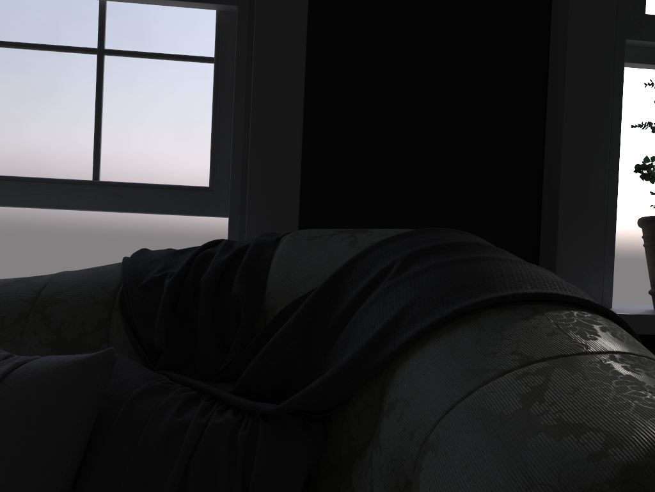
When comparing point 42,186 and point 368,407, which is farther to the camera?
point 42,186

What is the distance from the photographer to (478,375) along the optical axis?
678 mm

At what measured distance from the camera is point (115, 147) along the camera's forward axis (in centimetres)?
198

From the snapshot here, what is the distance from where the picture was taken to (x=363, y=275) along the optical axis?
3.49ft

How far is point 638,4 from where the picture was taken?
208 centimetres

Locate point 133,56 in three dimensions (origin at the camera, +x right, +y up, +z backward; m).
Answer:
(-0.68, 0.70, -1.98)

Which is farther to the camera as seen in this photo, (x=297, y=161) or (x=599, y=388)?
(x=297, y=161)

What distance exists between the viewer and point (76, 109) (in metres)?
1.97

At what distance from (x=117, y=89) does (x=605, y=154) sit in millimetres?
1753

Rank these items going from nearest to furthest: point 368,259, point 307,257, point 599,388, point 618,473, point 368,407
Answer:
point 618,473 → point 599,388 → point 368,407 → point 368,259 → point 307,257

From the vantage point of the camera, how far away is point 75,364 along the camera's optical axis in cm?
102

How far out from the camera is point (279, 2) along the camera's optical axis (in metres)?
1.92

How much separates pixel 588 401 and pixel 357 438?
0.46 metres

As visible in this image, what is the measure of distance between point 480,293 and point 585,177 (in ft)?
4.74

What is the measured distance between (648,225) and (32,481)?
2.05 metres

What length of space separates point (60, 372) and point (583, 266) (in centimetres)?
175

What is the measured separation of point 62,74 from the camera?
1962 millimetres

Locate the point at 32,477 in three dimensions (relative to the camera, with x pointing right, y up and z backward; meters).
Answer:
(-0.50, -0.38, -0.97)

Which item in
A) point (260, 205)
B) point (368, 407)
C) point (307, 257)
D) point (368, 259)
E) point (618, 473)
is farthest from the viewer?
point (260, 205)

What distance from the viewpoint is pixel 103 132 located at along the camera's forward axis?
1.98 metres

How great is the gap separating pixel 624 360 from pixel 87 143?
1.85 metres

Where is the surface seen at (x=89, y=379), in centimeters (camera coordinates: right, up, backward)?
(-43, -22, -103)

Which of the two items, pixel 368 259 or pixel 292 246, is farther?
pixel 292 246
